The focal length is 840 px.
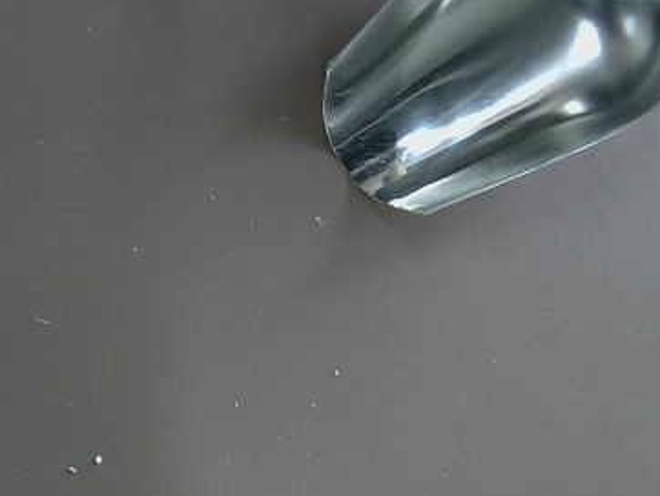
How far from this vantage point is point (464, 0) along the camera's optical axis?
12.71 inches

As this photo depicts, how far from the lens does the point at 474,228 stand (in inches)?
13.86

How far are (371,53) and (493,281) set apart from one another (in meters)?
0.106

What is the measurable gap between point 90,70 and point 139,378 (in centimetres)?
12.6

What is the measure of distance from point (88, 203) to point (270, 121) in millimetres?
81

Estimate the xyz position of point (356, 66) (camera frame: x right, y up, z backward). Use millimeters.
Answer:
(10, 70, -326)

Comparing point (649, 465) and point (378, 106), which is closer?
point (378, 106)

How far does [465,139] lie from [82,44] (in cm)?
15.8

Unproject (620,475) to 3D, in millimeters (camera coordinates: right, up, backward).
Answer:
(122, -96, -355)

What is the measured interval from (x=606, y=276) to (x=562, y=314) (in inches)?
0.96

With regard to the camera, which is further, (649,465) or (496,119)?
(649,465)

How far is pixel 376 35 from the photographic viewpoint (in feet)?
1.061

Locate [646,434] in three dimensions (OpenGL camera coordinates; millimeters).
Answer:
(133, -79, -356)

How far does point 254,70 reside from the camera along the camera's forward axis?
34.6cm

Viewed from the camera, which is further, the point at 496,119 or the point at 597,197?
the point at 597,197

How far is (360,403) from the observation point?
347 millimetres

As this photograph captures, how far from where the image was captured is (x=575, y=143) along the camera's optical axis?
326 millimetres

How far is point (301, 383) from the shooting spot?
34.6cm

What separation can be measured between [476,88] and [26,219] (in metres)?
0.186

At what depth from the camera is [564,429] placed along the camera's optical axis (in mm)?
354

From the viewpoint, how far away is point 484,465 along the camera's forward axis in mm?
351
